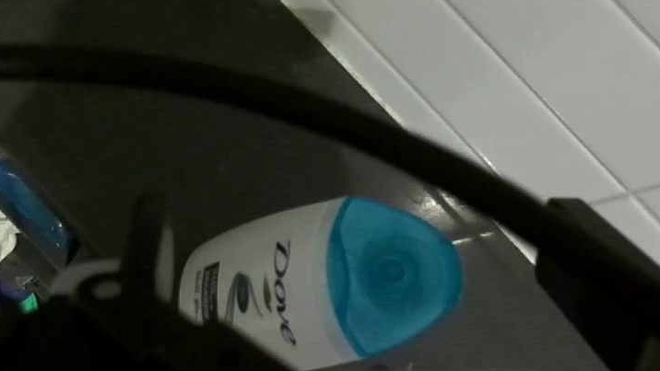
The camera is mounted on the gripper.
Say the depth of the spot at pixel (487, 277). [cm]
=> approx. 48.2 cm
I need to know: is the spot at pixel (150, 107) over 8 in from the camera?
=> yes
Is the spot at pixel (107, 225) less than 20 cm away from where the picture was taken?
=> no
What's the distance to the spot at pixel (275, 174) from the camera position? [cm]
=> approx. 43.9 cm
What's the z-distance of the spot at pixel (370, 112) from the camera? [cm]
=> approx. 46.6 cm
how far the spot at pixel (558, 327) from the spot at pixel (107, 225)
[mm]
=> approx. 312 mm
